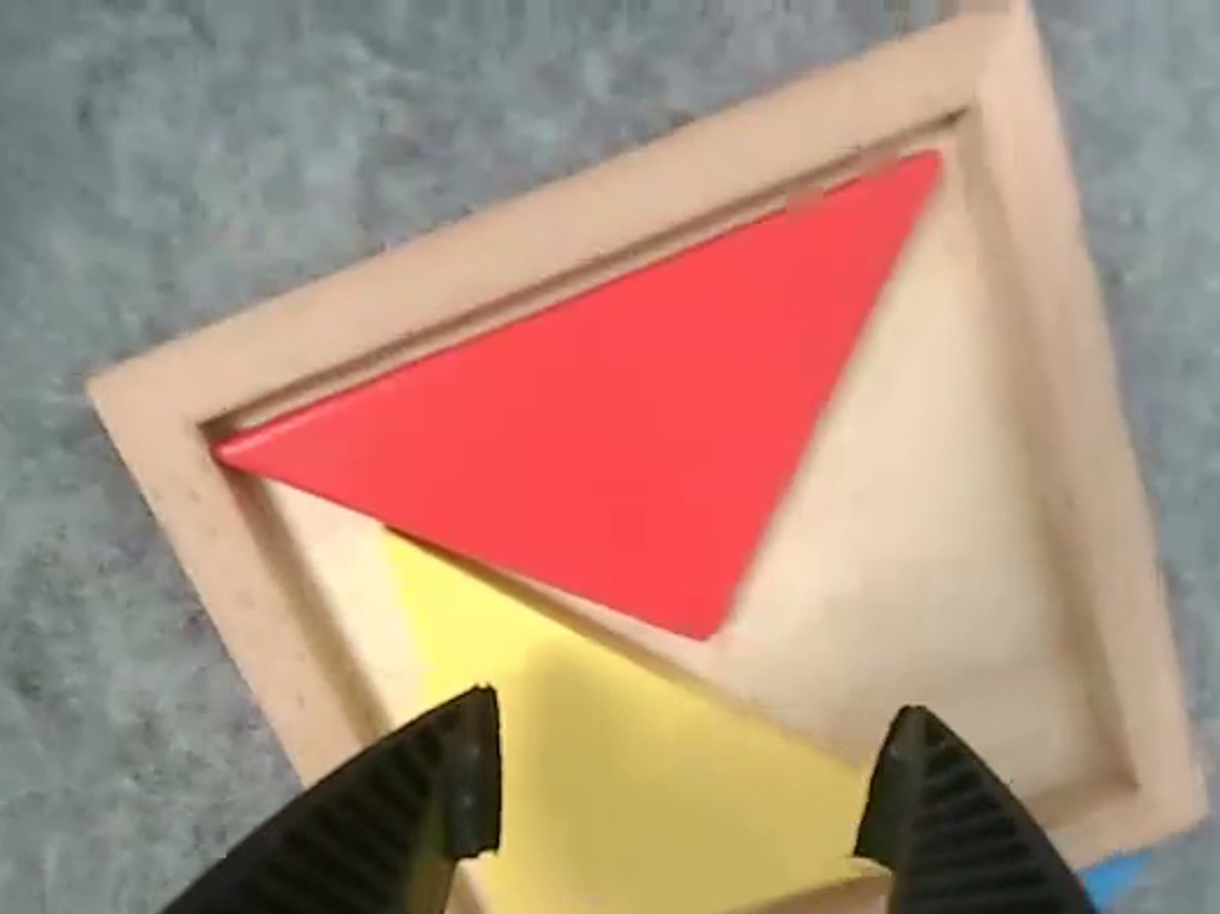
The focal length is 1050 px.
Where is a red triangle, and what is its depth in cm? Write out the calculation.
Position in the image: (621, 420)
Edge pixels: (574, 297), (713, 633)
Apparent size = √((713 - 574)² + (633 - 297)²) = 364 px
Real size ≈ 5.1 cm
Depth = focal length × real size / apparent size = 1050 × 5.1 / 364 = 14.7 cm
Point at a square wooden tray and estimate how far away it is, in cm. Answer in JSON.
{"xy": [248, 595], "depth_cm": 13.4}
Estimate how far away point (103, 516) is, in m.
0.138
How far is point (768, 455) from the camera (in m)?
0.142
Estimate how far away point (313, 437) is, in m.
0.133
